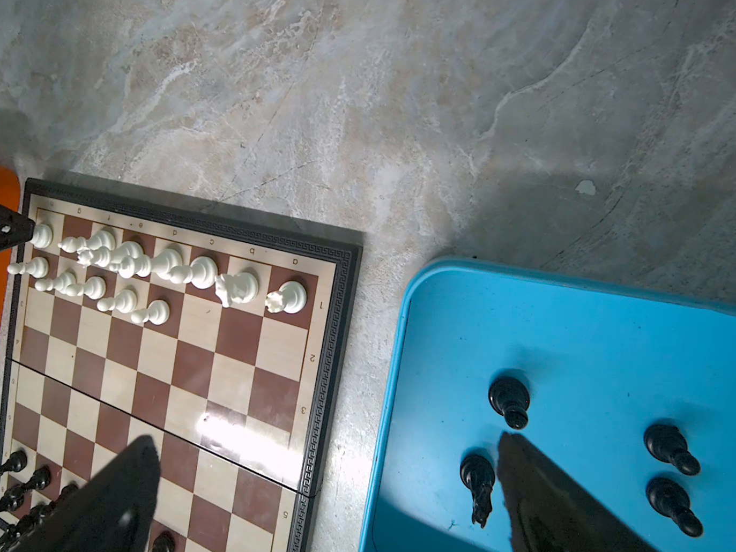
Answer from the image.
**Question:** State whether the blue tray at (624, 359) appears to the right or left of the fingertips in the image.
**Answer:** right

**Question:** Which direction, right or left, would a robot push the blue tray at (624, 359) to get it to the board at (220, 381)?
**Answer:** left

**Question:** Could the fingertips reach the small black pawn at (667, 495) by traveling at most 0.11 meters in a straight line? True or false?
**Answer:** false

